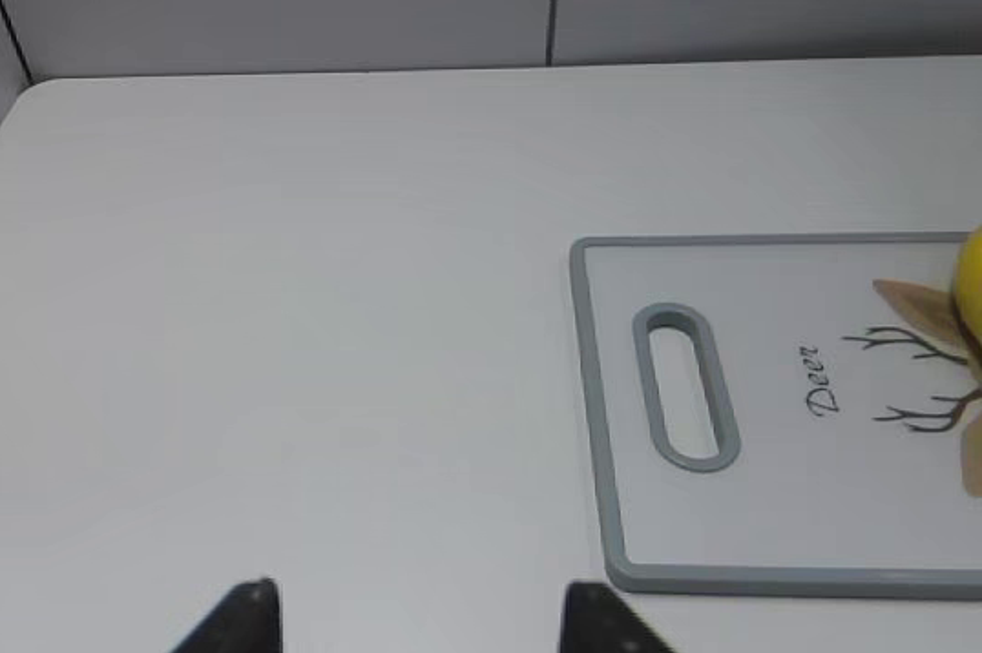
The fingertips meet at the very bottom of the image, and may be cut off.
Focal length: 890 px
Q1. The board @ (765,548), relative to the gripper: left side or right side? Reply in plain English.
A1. To center on the board, the arm must translate right.

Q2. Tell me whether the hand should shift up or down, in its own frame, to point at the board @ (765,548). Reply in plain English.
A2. For pointing at the board @ (765,548), the required vertical shift in the gripper frame is down.

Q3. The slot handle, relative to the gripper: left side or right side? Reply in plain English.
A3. To center on the slot handle, the arm must translate right.

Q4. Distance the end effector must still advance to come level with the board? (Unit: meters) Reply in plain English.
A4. The forward distance from the fingertips along the gripper's axis to the board is 0.243 m.

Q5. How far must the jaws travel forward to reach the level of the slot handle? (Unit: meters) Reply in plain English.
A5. Projected onto the approach axis, the distance from the fingertips to the slot handle comes to 0.333 m.

